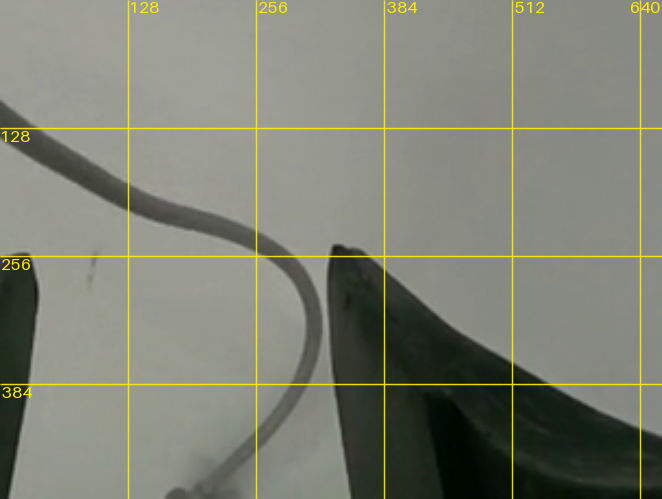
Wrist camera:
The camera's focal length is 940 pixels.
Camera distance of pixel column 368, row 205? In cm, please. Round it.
28

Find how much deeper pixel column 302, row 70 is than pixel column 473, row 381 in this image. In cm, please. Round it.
20

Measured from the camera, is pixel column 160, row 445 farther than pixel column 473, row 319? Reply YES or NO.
YES

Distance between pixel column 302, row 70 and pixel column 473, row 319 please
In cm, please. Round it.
9

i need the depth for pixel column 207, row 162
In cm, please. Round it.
30

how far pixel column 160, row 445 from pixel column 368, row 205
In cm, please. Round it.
10

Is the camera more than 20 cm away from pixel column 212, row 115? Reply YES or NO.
YES

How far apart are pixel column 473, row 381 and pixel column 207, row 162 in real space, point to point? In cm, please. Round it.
22

